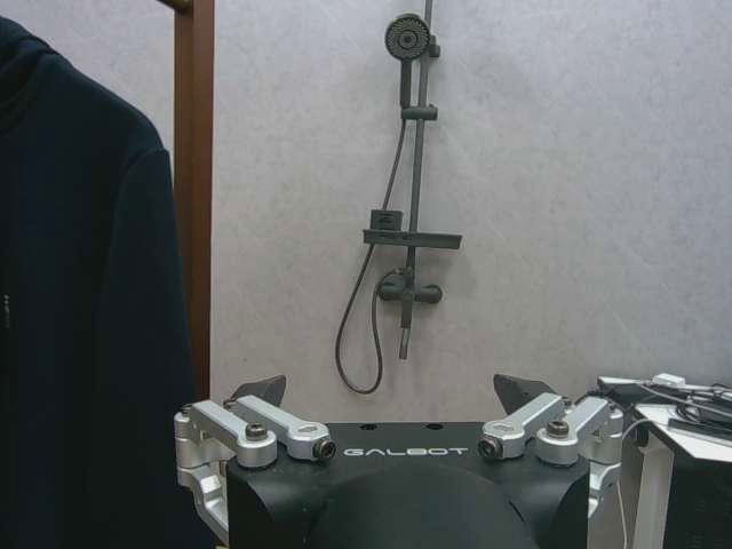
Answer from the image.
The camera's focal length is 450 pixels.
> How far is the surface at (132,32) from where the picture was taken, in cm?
About 147.6cm.
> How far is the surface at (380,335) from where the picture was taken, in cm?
About 144.5cm.
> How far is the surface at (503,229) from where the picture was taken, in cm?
About 136.6cm.
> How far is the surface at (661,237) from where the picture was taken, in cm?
About 130.7cm.
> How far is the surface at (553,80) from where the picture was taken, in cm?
About 130.9cm.
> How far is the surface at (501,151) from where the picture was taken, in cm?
About 134.8cm.
